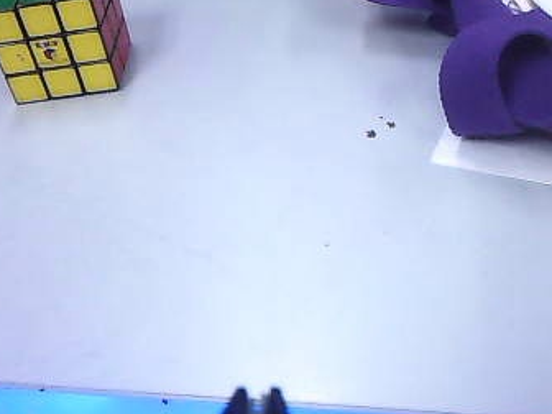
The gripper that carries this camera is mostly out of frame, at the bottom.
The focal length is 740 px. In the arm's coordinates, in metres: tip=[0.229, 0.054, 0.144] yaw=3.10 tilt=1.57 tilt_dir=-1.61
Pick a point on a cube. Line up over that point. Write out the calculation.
Cube: at (55, 28)
Spot straight below the gripper: below the picture
Offset right in the picture ≈ -0.145 m
Offset up in the picture ≈ 0.285 m
Picture right, in the arm's axes = (cos(yaw), sin(yaw)) = (cos(3.10), sin(3.10)) = (-0.999, 0.042)
Picture up, in the arm's axes = (-sin(yaw), cos(yaw)) = (-0.042, -0.999)
Move = offset right × picture right + offset up × picture up = -0.145 × (-0.999, 0.042) + 0.285 × (-0.042, -0.999) = (0.133, -0.291) m
Target = tip + move = (0.229, 0.054) + (0.133, -0.291) = (0.362, -0.237) m
Length of the move = √(0.133² + (-0.291)²) = 0.320 m
Lined up before moving (within 0.02 m)? 0.320 ≥ 0.02, so no
